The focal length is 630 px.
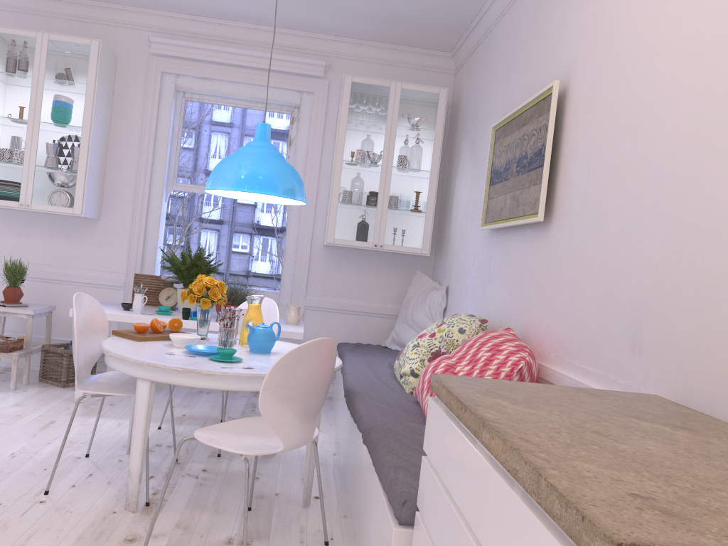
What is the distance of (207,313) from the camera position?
129 inches

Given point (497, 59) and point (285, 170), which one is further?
point (497, 59)

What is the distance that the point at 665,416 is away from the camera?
1476 millimetres

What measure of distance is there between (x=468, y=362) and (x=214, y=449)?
64.0 inches

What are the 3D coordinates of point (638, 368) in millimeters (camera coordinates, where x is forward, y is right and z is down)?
(1983, 864, 301)

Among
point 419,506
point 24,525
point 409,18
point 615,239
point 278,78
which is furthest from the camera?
point 278,78

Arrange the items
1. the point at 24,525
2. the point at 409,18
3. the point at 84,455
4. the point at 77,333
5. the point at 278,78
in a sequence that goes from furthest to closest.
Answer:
1. the point at 278,78
2. the point at 409,18
3. the point at 84,455
4. the point at 77,333
5. the point at 24,525

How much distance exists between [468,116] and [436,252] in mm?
1168

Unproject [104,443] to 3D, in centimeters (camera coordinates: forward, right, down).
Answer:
(341, -140, 92)

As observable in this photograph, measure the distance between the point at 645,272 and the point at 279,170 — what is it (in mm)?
1901

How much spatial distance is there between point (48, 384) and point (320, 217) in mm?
2390

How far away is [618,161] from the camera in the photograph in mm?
2263

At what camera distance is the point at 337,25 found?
4875mm

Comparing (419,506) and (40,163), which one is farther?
(40,163)

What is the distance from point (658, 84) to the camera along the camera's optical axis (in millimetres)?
2051

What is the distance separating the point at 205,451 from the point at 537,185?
7.34ft

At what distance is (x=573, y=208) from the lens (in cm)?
261

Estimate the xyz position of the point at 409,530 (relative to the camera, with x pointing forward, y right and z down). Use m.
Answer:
(1.79, 0.13, 0.73)

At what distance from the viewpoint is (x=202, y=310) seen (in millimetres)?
3261

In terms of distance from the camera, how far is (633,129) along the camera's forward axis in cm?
218

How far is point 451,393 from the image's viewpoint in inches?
58.8

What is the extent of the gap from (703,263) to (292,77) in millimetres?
4067

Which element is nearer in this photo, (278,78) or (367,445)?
(367,445)
